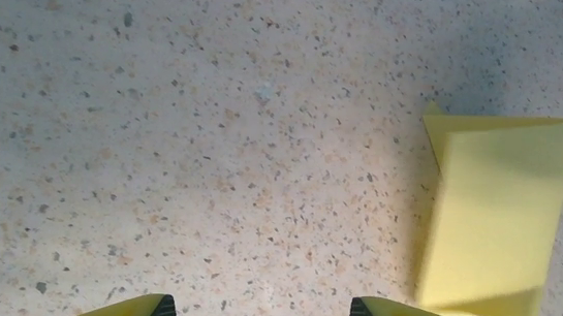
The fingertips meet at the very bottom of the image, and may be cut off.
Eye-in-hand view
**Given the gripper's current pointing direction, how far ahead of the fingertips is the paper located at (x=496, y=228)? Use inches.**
4.4 inches

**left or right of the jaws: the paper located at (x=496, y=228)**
right

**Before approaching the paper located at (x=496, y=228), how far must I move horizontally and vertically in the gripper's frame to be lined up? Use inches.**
right 5.0 inches and down 2.2 inches

